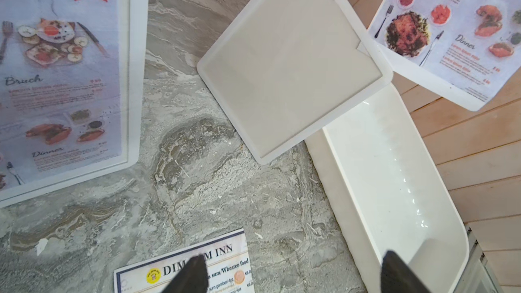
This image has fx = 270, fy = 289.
pre-approach TCP alignment for the DIM SUM INN menus near [461, 21]: Right 0.153 metres and up 0.046 metres
the white menu holder near [285, 71] offset from gripper (L/R): Left 0.009 metres
the white menu holder near [285, 71] depth: 0.317 metres
